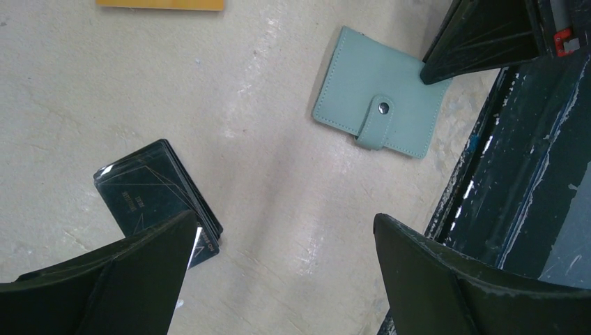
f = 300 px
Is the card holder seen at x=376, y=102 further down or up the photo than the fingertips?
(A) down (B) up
(B) up

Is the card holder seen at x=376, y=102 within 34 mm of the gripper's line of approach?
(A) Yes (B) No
(B) No

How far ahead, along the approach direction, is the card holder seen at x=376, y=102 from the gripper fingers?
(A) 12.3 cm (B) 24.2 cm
(A) 12.3 cm

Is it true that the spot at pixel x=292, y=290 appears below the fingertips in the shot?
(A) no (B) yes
(B) yes

